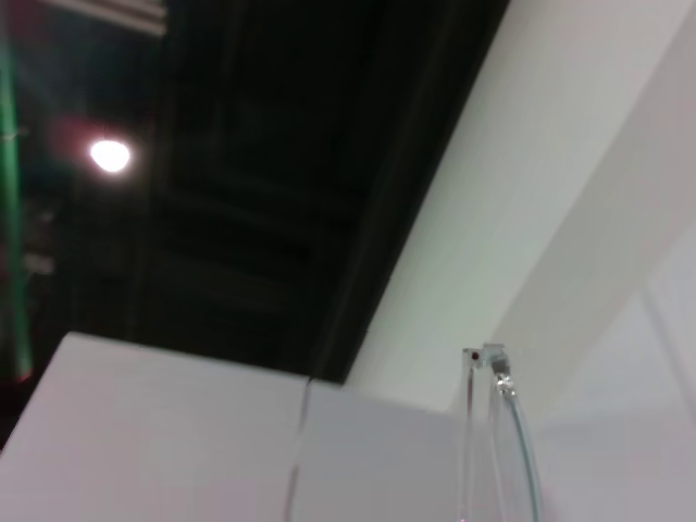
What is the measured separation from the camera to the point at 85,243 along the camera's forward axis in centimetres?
349.8

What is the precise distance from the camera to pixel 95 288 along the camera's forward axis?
3705 mm

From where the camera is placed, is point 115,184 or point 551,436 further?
point 115,184

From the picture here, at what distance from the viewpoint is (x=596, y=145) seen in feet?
3.752

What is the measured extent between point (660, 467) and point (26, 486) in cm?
78.0

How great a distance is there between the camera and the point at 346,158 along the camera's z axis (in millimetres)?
2838

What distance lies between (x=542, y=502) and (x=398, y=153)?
1.664m

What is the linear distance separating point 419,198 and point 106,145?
1.479 m

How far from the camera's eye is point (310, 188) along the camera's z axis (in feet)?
9.786

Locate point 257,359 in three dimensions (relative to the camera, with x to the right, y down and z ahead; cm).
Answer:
(-56.6, 55.8, 379.5)

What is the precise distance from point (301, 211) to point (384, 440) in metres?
2.123

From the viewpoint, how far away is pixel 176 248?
336.8 centimetres

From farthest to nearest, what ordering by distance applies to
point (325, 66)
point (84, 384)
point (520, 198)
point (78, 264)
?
1. point (78, 264)
2. point (325, 66)
3. point (520, 198)
4. point (84, 384)

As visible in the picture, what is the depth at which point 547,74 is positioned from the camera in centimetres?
150.5

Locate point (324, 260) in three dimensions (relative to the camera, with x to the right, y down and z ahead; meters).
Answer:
(-0.153, -0.011, 3.260)

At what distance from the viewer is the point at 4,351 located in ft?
11.627

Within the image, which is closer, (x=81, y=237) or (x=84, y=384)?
(x=84, y=384)

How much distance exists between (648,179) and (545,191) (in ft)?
1.323

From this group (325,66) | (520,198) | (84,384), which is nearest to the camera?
(84,384)

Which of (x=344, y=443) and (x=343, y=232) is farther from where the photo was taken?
(x=343, y=232)

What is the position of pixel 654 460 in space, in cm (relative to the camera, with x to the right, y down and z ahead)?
(33.8, 22.4, 75.4)

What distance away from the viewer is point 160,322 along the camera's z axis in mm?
3711

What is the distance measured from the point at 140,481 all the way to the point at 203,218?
2407 mm
